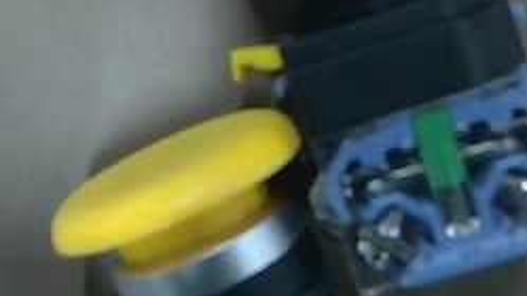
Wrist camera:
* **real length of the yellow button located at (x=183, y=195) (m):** 0.037
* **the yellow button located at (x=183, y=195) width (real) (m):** 0.017
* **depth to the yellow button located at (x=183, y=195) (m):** 0.130
